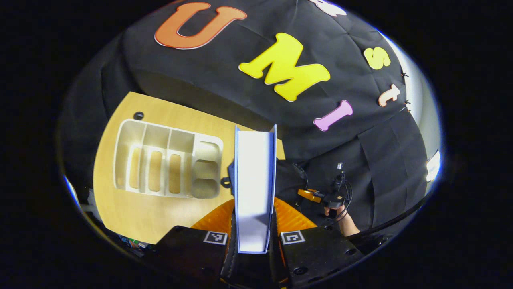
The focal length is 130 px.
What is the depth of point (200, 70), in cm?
40.4
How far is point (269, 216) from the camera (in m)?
0.114
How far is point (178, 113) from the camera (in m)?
0.548
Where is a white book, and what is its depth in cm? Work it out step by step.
Position in the image: (255, 143)
Edge pixels: (234, 189), (274, 189)
Size in pixels = 274 - 234 = 40 px
Real size: about 3.9 cm
Depth = focal length * real size / size in pixels = 130 * 3.9 / 40 = 12.7 cm
